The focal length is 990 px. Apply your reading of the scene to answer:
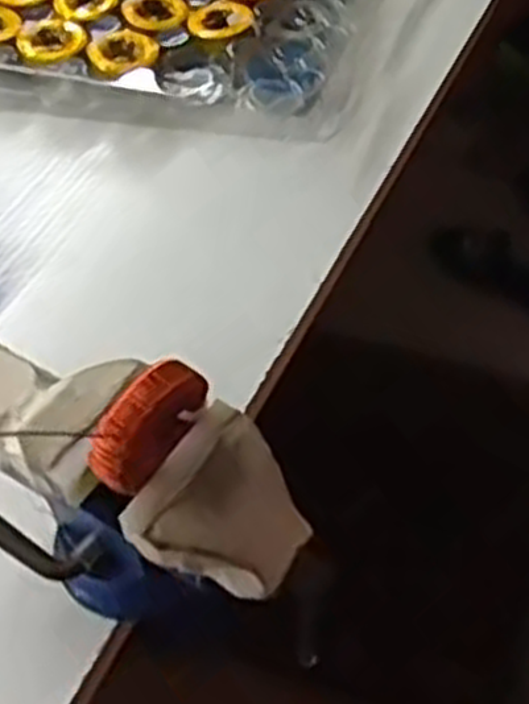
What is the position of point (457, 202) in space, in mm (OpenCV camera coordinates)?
(275, -213, 1389)

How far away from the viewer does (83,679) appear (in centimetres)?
40.0

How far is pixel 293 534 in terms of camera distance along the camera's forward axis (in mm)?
348

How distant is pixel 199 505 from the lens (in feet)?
1.11

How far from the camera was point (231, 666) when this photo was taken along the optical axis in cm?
89.1

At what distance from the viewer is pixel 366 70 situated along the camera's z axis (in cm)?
60.5

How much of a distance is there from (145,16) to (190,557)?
38.1 cm

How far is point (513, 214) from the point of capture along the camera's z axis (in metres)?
1.42

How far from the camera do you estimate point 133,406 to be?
12.71 inches

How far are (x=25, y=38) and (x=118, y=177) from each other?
9.8cm

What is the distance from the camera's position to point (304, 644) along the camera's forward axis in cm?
90.9

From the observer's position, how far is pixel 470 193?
1.40m

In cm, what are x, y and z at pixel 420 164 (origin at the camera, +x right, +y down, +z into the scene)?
(22.2, -26.8, 138.3)

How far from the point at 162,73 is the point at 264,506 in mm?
324

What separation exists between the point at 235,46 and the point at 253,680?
555mm

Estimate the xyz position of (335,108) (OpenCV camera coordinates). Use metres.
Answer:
(0.042, -0.145, 0.578)
